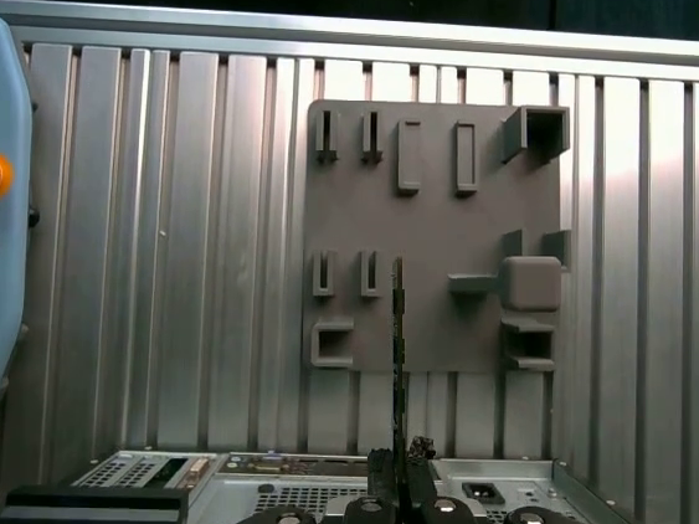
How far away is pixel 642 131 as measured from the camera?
1.340 ft

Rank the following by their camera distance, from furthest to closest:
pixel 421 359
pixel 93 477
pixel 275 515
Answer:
1. pixel 421 359
2. pixel 93 477
3. pixel 275 515

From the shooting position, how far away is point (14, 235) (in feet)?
1.164

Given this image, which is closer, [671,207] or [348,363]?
[348,363]

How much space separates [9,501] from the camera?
0.254 meters

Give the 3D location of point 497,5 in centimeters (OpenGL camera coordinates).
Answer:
(37.9, 65.7, -124.4)

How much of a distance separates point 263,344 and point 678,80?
41.6 centimetres

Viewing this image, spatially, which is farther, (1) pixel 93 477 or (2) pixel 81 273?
(2) pixel 81 273

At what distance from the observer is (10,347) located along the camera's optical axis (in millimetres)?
356

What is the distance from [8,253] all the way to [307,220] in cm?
21.4

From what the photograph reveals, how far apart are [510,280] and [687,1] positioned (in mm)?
1493

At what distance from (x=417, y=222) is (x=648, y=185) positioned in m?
0.201

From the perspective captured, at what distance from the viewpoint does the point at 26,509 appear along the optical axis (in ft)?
0.815

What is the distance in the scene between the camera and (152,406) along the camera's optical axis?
389mm

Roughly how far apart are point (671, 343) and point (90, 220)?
0.484m

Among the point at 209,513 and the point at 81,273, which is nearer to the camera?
the point at 209,513

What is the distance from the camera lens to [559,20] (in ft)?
4.133

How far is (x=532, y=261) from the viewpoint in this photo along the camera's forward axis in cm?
25.5

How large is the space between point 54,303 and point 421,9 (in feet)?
3.801

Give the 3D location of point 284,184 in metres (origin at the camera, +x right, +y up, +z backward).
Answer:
(-0.052, 0.063, -0.400)

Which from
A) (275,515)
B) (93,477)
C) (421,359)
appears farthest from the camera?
(421,359)

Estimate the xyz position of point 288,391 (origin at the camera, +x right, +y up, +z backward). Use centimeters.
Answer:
(-4.8, -10.3, -39.1)

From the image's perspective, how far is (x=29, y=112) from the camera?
36.4cm
